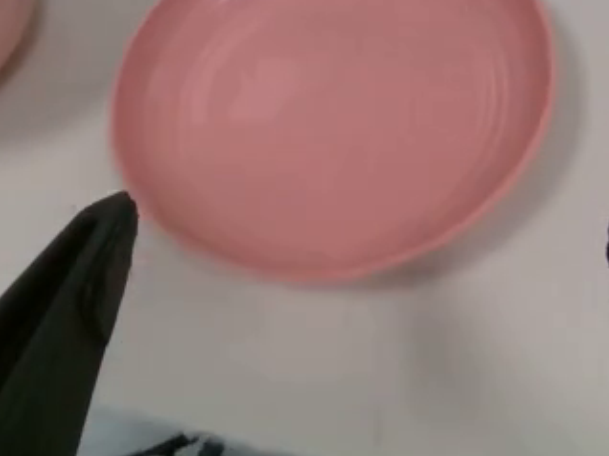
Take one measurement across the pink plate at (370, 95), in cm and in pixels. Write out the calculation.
Actual size ~ 16.5 cm
Endpoints: (115, 95), (552, 95)
Size in the image = 552 - 115 = 437 px
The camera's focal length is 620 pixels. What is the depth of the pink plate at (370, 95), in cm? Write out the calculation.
Depth = focal length * actual size / size in the image = 620 * 16.5 / 437 = 23.4 cm
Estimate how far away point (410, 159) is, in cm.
22.8
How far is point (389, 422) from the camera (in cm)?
19.3
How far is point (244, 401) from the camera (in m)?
0.204
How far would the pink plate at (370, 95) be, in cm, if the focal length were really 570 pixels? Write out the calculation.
Depth = focal length * actual size / size in the image = 570 * 16.5 / 437 = 21.5 cm
